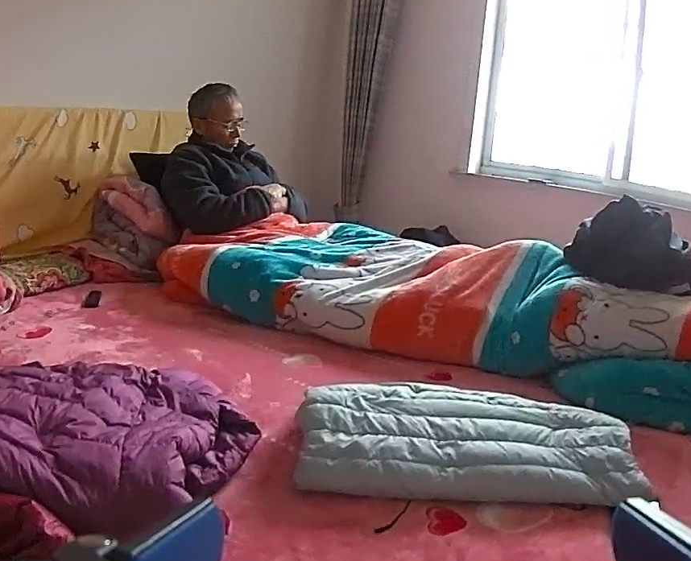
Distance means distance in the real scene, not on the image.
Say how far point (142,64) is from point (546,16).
Roughly 1.7 m

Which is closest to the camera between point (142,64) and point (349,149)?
Point (142,64)

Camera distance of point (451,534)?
Roughly 0.6 m

